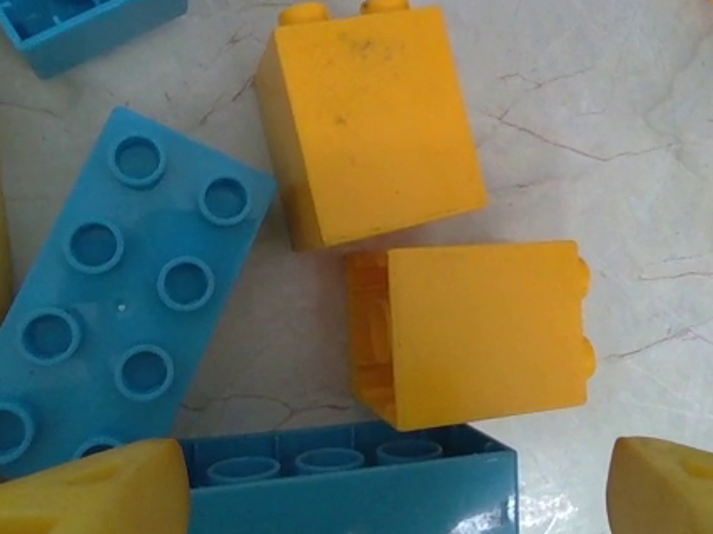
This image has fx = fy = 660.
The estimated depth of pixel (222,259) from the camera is twelve centimetres.
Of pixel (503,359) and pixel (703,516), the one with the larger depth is pixel (503,359).
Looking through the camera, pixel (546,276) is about twelve centimetres away.
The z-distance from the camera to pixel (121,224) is eleven centimetres.
